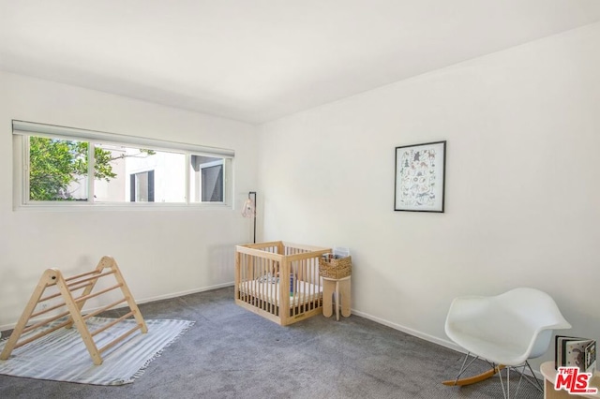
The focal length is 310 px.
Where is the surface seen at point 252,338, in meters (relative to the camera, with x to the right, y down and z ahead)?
(-0.43, 1.26, 2.84)

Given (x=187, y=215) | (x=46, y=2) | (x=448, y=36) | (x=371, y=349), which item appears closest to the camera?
(x=46, y=2)

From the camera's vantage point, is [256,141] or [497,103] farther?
[256,141]

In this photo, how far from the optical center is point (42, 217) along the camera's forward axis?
3105 mm

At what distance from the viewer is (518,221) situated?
2334mm

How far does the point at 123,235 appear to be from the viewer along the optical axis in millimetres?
3596

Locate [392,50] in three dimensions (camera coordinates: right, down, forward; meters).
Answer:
(0.72, -1.16, 2.43)

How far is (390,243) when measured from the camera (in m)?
3.14

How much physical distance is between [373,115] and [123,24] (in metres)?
2.31

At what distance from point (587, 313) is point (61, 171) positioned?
467 centimetres

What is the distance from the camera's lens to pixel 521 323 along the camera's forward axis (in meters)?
2.11

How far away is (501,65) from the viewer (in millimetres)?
2420

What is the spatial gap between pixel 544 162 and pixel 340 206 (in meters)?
1.91

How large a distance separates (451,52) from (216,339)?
123 inches

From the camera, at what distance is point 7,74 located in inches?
114

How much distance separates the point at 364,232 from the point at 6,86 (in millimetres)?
3726

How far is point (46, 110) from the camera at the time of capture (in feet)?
10.1

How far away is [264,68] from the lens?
2818 millimetres

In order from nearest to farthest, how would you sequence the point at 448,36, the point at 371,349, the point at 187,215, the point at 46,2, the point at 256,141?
the point at 46,2 < the point at 448,36 < the point at 371,349 < the point at 187,215 < the point at 256,141

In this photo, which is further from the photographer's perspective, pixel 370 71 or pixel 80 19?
pixel 370 71

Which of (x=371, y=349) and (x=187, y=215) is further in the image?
(x=187, y=215)

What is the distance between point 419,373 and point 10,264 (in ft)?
12.2

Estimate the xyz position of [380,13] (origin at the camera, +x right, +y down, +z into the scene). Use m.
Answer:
(0.50, -1.17, 1.96)
